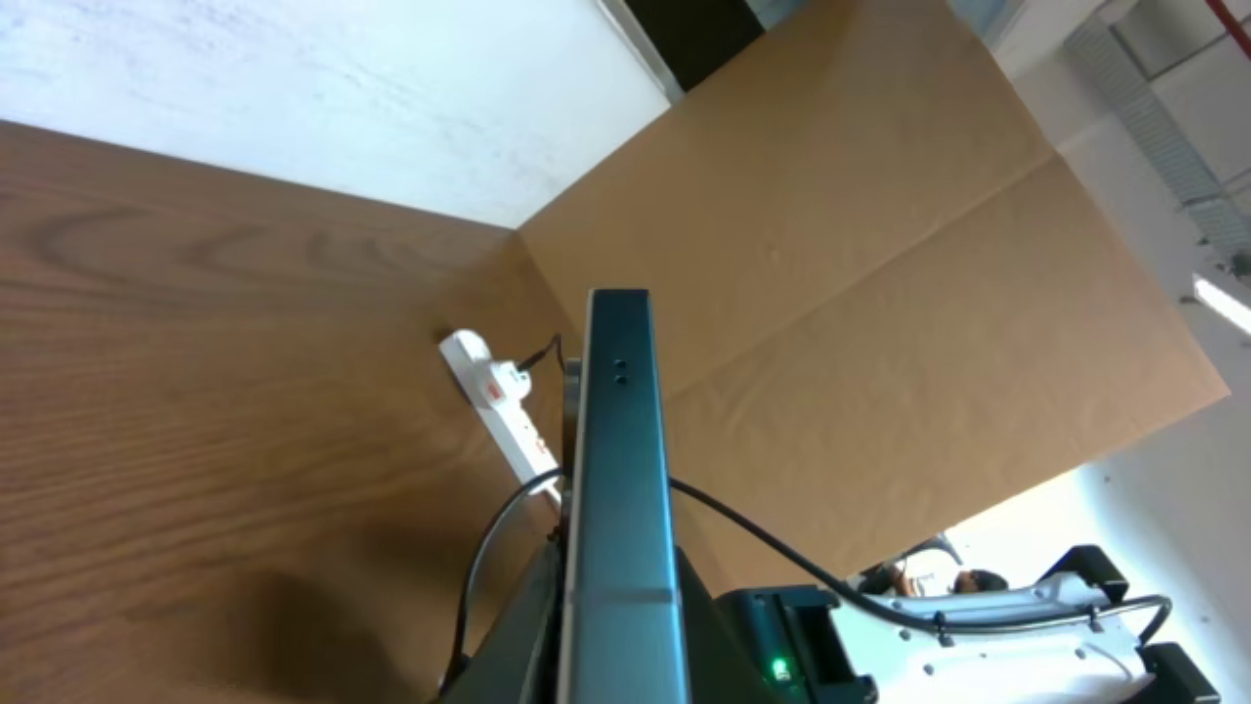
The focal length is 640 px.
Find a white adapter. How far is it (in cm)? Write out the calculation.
Location: (493, 380)
Edge pixels: (464, 331), (550, 468)
Apparent size = √((550 - 464)² + (468 - 331)²) = 162 px
True size ≈ 19.2 cm
Distance from the camera = focal length · true size / apparent size = 640 · 19.2 / 162 = 75.9 cm
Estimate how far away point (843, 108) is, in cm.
99.8
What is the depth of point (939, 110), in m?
0.958
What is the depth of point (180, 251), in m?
0.498
